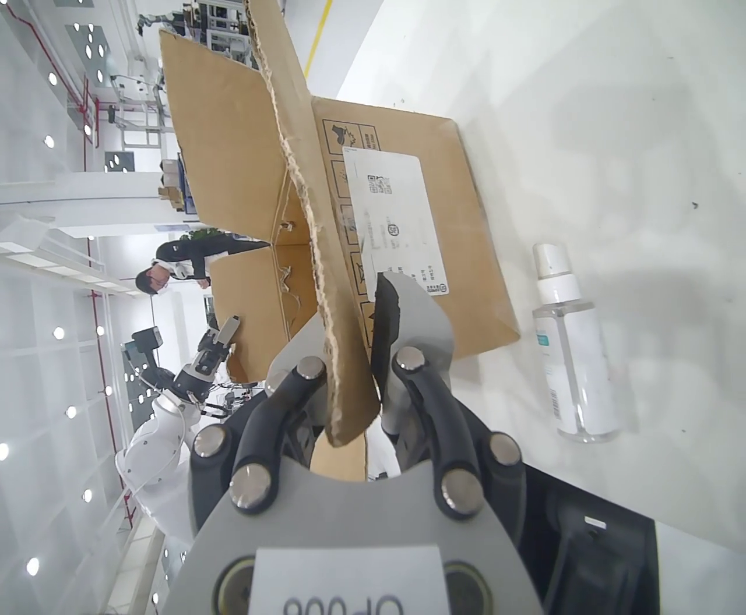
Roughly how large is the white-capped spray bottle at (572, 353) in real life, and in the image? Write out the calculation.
True size ≈ 14.0 cm
Endpoints: (551, 244), (590, 441)
Apparent size = √((590 − 551)² + (441 − 244)²) = 201 px
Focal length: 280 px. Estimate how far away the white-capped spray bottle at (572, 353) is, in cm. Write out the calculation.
Distance = focal length × true size / apparent size = 280 × 14.0 / 201 = 19.5 cm
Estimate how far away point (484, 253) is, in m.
0.25
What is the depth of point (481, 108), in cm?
25.5
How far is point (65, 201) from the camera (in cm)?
504.3
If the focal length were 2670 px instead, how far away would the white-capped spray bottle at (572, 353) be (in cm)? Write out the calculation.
Distance = focal length × true size / apparent size = 2670 × 14.0 / 201 = 186.0 cm
